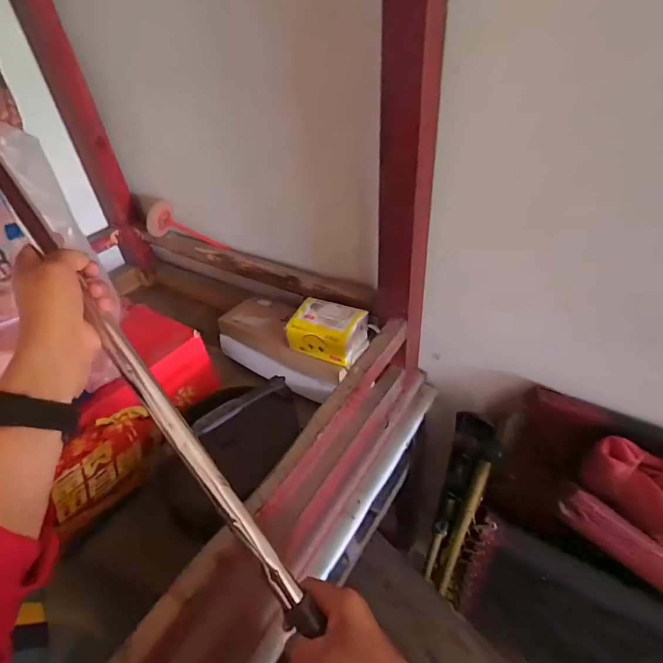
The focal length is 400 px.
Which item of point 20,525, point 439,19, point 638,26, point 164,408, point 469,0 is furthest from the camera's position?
point 469,0

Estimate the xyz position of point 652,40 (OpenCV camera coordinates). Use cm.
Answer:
(38.4, -34.8, 48.2)

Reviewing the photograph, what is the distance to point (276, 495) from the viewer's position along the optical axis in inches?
19.74

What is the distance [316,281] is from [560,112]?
51.5 centimetres

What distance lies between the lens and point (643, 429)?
61.2 centimetres

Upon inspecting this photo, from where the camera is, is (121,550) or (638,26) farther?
(121,550)

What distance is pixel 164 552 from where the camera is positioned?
0.668 m

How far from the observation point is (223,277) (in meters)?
1.022

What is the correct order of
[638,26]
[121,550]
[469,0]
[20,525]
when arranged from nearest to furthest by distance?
[20,525], [638,26], [121,550], [469,0]

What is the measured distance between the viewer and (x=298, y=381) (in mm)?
802

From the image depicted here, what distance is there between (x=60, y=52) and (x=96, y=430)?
33.46 inches

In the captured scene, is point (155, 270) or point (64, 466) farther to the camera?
point (155, 270)

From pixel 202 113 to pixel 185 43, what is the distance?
0.127 meters

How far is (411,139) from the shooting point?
500mm

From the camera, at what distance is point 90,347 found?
1.121 ft

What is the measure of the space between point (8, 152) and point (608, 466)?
98.4 cm

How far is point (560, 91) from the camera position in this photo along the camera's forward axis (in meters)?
0.585

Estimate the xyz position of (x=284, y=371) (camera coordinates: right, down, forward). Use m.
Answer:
(-0.096, 0.082, 0.820)

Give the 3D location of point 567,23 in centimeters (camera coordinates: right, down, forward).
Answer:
(35.2, -45.9, 60.1)

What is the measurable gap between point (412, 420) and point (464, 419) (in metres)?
0.104

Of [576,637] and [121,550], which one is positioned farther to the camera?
[576,637]

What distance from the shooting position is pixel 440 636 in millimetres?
814

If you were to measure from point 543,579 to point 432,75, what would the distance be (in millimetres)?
885
